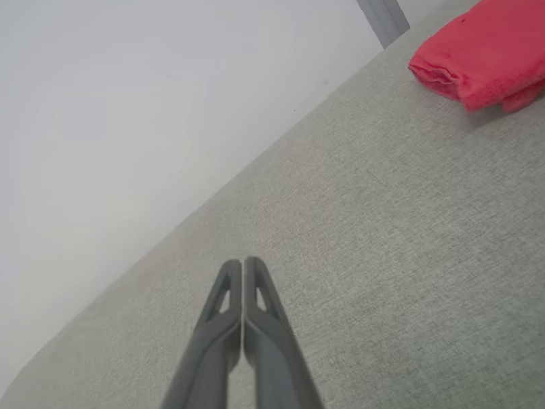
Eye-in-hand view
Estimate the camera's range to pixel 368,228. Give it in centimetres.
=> It's 22.5cm away.
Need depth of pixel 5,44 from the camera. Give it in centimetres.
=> Pixel 5,44 sits about 40.3cm away.
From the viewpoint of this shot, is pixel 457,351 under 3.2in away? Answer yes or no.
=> No
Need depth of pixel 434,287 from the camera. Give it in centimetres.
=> About 17.7cm.
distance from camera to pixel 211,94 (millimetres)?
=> It's 533mm away.
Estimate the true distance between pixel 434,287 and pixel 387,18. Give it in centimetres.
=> My estimate is 52.2cm.
